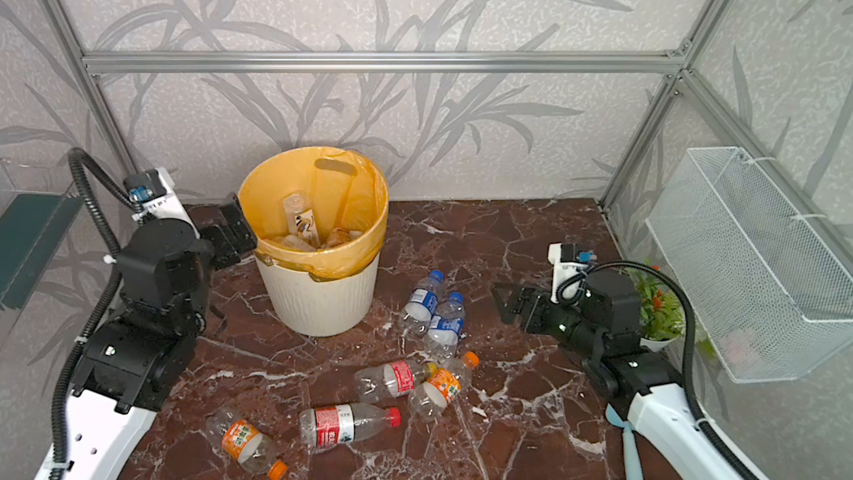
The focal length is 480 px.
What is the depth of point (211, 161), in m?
1.180
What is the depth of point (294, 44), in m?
0.952
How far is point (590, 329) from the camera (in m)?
0.648
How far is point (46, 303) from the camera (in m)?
0.889
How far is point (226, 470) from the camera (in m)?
0.830
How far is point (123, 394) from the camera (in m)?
0.421
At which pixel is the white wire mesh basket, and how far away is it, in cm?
(785, 315), 61.9 cm
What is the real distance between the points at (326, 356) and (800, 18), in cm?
95.9
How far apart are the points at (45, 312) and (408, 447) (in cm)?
70.4
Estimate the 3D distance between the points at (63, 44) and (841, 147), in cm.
127.4
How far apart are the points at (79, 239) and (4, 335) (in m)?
0.406
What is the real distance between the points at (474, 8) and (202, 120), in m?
0.617
